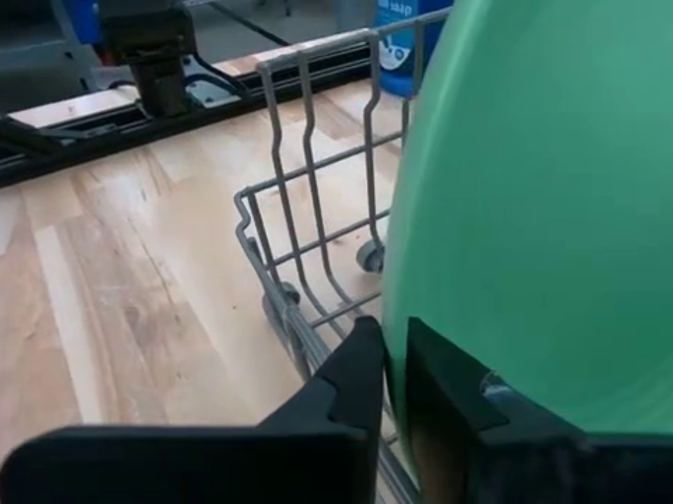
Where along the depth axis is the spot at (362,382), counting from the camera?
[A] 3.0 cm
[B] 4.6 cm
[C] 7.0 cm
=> C
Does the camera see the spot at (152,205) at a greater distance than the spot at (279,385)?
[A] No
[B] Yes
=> B
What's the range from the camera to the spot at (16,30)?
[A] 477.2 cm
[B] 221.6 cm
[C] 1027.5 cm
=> B
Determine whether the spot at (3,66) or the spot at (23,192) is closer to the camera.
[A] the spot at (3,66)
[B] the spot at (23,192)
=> B
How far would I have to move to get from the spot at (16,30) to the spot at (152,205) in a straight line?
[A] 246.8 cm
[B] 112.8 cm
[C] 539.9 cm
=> A
